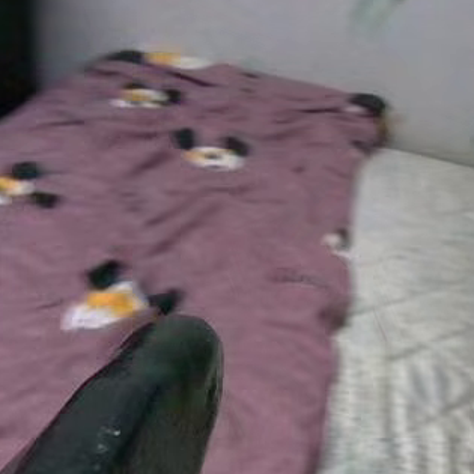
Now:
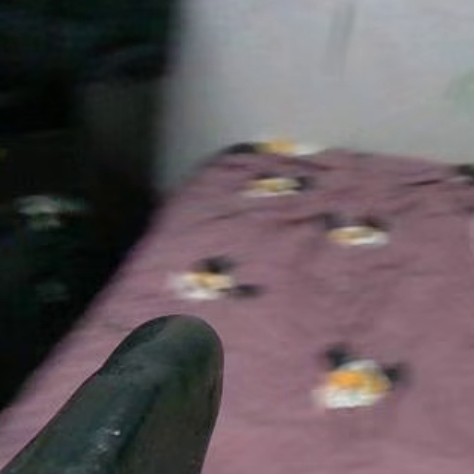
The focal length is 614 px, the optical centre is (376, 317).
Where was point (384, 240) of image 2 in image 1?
[238, 163]
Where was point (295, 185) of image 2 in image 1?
[161, 99]
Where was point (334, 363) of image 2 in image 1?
[97, 282]
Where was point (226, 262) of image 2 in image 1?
[37, 169]
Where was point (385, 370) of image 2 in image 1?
[151, 295]
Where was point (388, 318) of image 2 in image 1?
[194, 243]
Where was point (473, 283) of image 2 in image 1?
[315, 217]
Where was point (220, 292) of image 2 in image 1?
[13, 198]
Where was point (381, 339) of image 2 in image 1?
[169, 262]
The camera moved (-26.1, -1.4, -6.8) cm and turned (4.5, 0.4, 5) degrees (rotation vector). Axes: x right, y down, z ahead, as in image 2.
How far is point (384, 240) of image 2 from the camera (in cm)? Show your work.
In image 1: (238, 163)
Lens distortion: small
With the camera's turn undone = (238, 163) rotated by (-4.5, -0.4, -5) degrees = (225, 226)
Shift in x = 225 - 384 = -159 px
Pixels from centre = 225 - 376 = -151 px
Depth = (focal length * move right - pixels from centre * move ahead) / shift = (614 * (-26.1) - (-151) * (-6.8)) / (-159) = (-16025.4 - 1026.8) / (-159) = -17052.2 / (-159) = 107.2 cm
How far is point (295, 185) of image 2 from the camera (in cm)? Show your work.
In image 1: (161, 99)
Lens distortion: small
With the camera's turn undone = (161, 99) rotated by (-4.5, -0.4, -5) degrees = (145, 171)
Shift in x = 145 - 295 = -150 px
Pixels from centre = 145 - 376 = -231 px
Depth = (focal length * move right - pixels from centre * move ahead) / shift = (614 * (-26.1) - (-231) * (-6.8)) / (-150) = (-16025.4 - 1570.8) / (-150) = -17596.2 / (-150) = 117.3 cm
